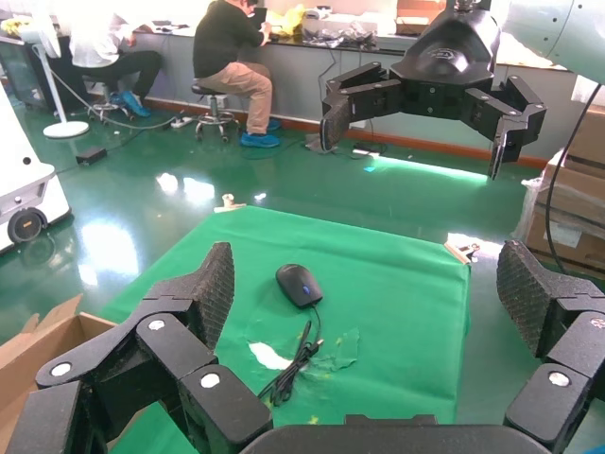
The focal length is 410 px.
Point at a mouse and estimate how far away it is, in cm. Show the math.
Position in the image: (297, 281)
Endpoints: (285, 265), (312, 305)
Size in pixels = √((312 - 285)² + (305 - 265)²) = 48 px
Physical size ≈ 8.9 cm
Depth = focal length × physical size / size in pixels = 410 × 8.9 / 48 = 76.0 cm
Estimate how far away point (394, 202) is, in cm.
265.1
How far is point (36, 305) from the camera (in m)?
1.813
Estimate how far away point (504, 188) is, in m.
2.831
